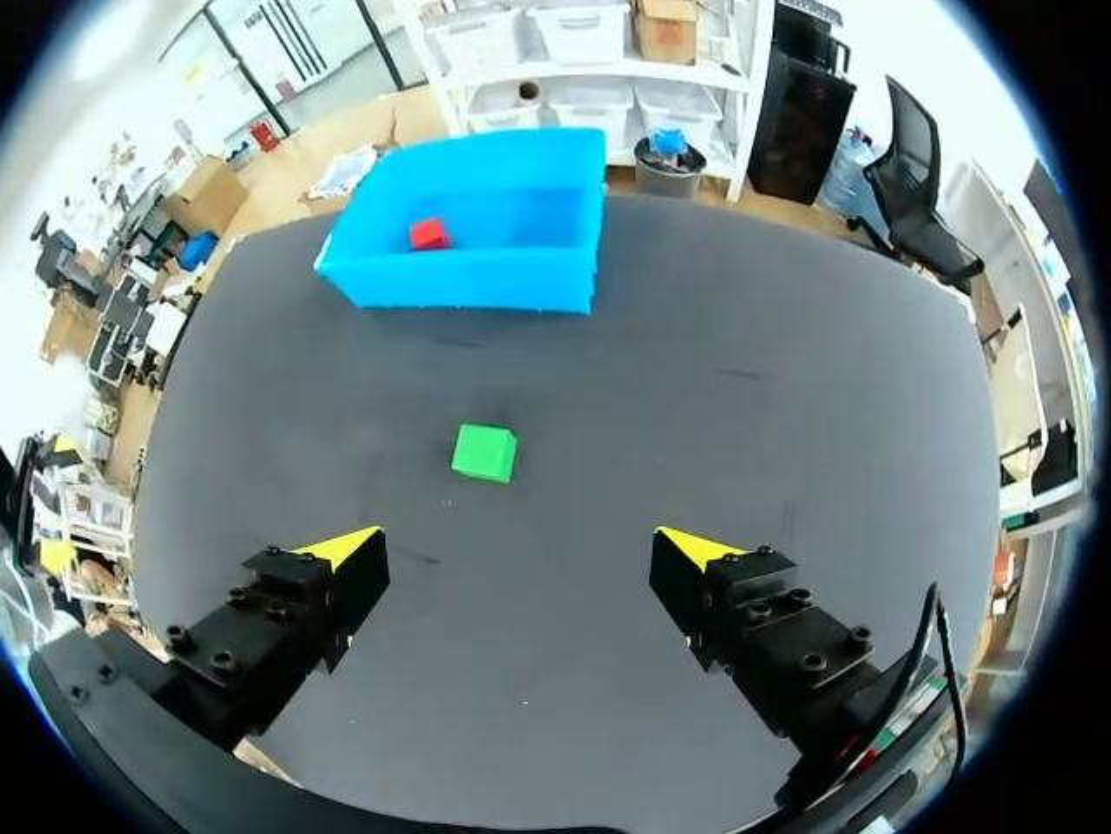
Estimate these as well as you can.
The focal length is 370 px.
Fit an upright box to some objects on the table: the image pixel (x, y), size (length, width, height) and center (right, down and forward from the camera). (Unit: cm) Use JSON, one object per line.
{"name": "green cube", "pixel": [485, 452], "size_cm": [3.2, 3.1, 2.9], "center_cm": [-4.2, 2.5, 22.6]}

